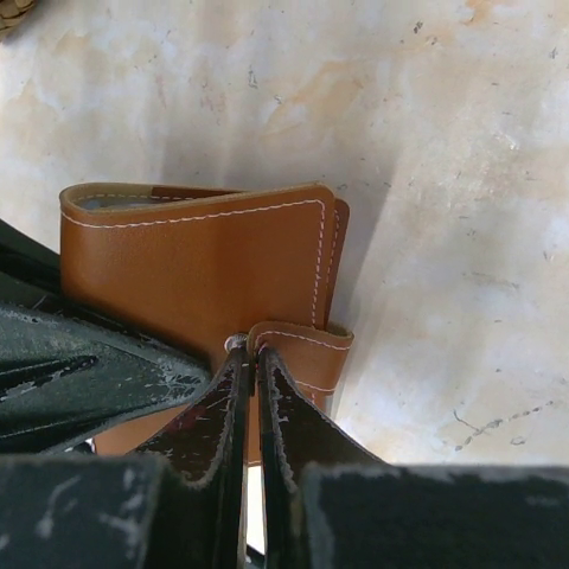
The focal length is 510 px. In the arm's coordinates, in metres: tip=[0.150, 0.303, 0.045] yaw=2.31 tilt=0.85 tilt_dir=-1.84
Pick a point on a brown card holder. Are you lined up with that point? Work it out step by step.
Brown card holder: pixel (205, 263)
Spot straight below the gripper: (307, 333)
Offset right in the picture ≈ -0.005 m
Offset up in the picture ≈ 0.029 m
Picture right, in the arm's axes = (cos(yaw), sin(yaw)) = (cos(2.31), sin(2.31)) = (-0.674, 0.739)
Picture up, in the arm's axes = (-sin(yaw), cos(yaw)) = (-0.739, -0.674)
Move = offset right · picture right + offset up · picture up = -0.005 · (-0.674, 0.739) + 0.029 · (-0.739, -0.674) = (-0.018, -0.023) m
Target = tip + move = (0.150, 0.303) + (-0.018, -0.023) = (0.132, 0.280) m
Distance to move = √((-0.018)² + (-0.023)²) = 0.029 m
Lined up (within 0.02 m)? 0.029 ≥ 0.02, so no
